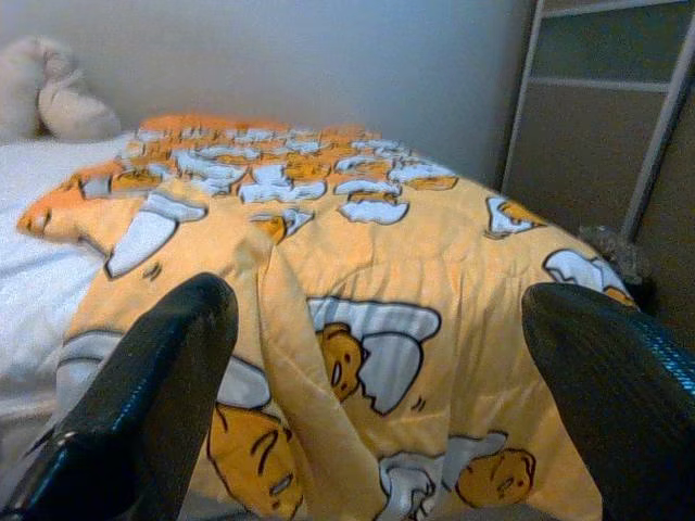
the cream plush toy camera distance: 129.6 centimetres.
